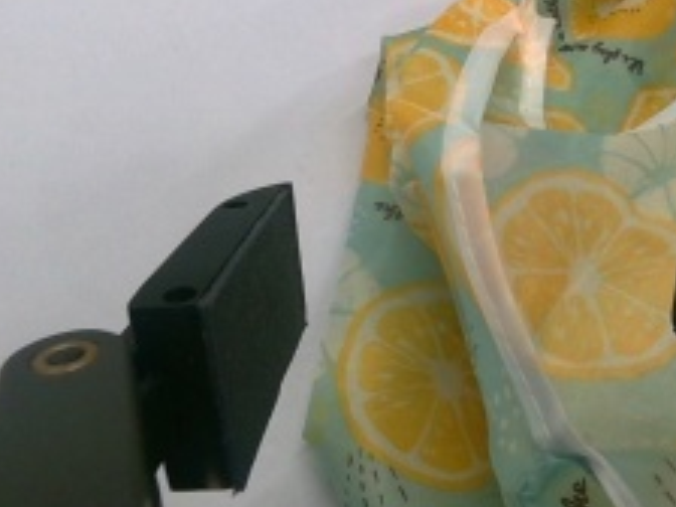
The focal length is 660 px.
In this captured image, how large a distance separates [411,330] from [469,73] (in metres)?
0.063

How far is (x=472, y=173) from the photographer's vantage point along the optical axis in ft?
0.393

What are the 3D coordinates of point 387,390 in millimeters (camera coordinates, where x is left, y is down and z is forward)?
(-12, 32, 154)

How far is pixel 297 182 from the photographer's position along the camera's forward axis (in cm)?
20.2

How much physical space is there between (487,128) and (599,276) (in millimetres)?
42

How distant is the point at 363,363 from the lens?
157 millimetres

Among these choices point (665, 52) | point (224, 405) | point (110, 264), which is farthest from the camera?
point (665, 52)

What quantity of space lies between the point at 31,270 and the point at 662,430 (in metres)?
0.156

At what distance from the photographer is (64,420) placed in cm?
6.7

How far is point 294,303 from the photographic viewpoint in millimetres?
111

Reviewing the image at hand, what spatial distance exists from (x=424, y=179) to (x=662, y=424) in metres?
0.069

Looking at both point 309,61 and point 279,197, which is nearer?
point 279,197

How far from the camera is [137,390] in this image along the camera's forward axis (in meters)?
0.072

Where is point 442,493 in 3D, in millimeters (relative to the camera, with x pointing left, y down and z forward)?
(-23, 53, 142)

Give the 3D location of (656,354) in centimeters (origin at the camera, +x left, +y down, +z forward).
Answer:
(-6.7, 2.1, 12.9)

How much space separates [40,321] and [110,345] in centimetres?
10.6

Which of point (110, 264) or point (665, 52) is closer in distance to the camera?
point (110, 264)

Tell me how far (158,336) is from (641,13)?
0.711ft

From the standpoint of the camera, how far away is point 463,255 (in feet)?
0.371

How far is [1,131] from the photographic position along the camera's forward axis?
20.5cm

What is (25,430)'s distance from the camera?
6.7cm

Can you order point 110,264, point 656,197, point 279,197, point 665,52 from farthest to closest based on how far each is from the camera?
point 665,52 > point 110,264 > point 656,197 > point 279,197

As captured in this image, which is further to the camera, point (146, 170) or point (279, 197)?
point (146, 170)
